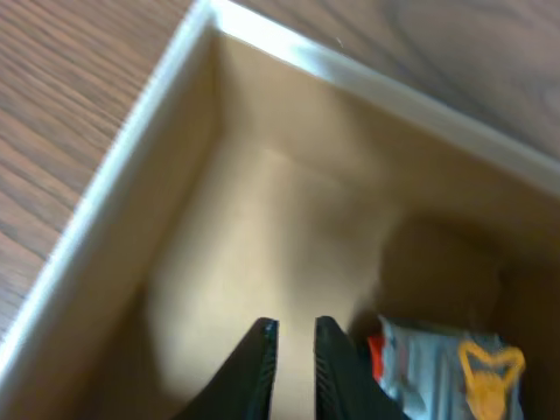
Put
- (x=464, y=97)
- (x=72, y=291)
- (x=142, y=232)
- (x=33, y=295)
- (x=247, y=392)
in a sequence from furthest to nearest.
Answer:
(x=464, y=97)
(x=33, y=295)
(x=142, y=232)
(x=72, y=291)
(x=247, y=392)

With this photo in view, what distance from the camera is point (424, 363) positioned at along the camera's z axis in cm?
13.7

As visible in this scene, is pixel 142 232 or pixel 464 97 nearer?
pixel 142 232

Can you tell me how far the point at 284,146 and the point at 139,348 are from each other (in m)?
0.121

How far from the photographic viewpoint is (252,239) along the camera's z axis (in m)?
0.198

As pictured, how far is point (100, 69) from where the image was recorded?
20.2cm

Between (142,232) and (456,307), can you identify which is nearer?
(142,232)

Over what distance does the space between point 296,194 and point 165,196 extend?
0.230 ft

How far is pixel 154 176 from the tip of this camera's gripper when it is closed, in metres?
0.083

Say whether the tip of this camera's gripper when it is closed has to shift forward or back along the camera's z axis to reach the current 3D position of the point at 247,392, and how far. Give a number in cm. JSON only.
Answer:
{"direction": "back", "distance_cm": 3.1}

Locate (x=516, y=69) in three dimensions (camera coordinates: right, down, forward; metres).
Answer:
(0.151, -0.090, 0.234)

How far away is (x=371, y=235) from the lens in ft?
0.674

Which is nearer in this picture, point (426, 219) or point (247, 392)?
point (247, 392)

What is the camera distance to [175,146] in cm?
14.6

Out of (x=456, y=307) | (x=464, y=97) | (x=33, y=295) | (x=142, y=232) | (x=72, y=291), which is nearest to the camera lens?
(x=72, y=291)

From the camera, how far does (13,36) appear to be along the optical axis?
7.81 inches

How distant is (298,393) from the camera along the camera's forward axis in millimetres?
190

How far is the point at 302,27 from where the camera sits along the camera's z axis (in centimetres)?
21.9

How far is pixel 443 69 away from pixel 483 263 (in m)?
0.119

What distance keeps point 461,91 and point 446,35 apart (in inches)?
1.47

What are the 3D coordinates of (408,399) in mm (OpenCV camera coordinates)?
(47, 69, 135)

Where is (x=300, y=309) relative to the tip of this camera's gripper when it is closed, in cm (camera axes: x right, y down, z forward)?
(0.7, 1.7, 10.1)

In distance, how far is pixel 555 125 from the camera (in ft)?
0.762

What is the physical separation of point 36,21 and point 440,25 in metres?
0.231

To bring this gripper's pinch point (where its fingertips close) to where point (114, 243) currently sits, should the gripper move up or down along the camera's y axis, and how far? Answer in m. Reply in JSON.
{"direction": "up", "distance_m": 0.023}

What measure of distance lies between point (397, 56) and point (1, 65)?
215 mm

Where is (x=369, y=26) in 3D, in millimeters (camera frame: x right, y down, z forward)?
(54, -111, 225)
